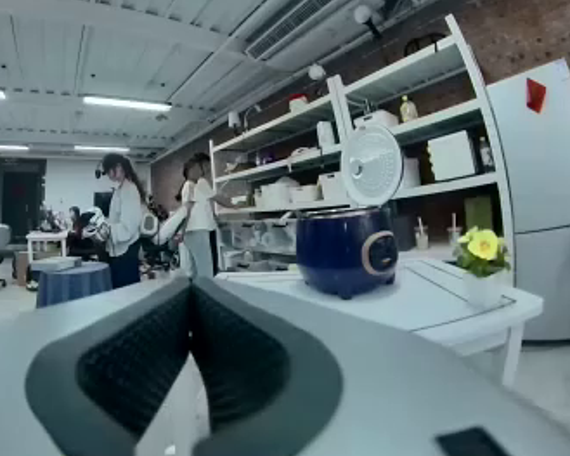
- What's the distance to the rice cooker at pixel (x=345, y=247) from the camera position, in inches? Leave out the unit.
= 27.4
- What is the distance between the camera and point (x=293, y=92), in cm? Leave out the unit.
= 299.6
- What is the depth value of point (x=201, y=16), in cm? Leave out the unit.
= 184.0
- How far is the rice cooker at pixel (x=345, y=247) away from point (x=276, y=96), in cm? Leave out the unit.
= 303.7
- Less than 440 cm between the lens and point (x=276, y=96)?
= Yes.
